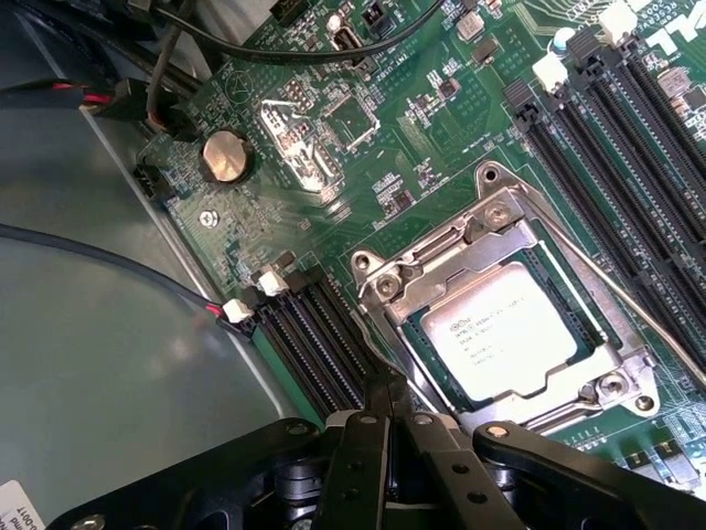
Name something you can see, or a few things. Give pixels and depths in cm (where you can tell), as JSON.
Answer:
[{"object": "green motherboard", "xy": [364, 167], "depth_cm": 16.2}, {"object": "thin wire lever", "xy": [622, 297]}, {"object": "cpu", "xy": [501, 332], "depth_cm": 15.0}, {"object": "metal-framed socket", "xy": [436, 248], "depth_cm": 15.4}]

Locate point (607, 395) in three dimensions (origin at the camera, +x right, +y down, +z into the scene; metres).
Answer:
(0.086, 0.043, 0.146)

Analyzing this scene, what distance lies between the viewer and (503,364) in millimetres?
152

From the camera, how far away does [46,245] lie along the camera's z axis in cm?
13.8

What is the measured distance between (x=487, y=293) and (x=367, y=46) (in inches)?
3.50

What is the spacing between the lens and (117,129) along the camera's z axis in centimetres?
19.0

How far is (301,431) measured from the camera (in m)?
0.102

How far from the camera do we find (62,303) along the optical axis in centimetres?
13.2

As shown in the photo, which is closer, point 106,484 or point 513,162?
point 106,484

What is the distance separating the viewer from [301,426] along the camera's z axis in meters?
0.104

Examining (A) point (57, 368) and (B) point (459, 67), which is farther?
(B) point (459, 67)

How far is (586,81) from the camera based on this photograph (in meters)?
0.125

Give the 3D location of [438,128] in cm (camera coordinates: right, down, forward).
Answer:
(3.0, -5.0, 15.2)

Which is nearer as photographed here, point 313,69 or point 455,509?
point 455,509

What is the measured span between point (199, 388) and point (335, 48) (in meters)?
0.128

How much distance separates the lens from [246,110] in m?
0.172

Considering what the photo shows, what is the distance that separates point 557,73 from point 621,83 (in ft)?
0.082

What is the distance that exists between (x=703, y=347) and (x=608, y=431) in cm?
4.2
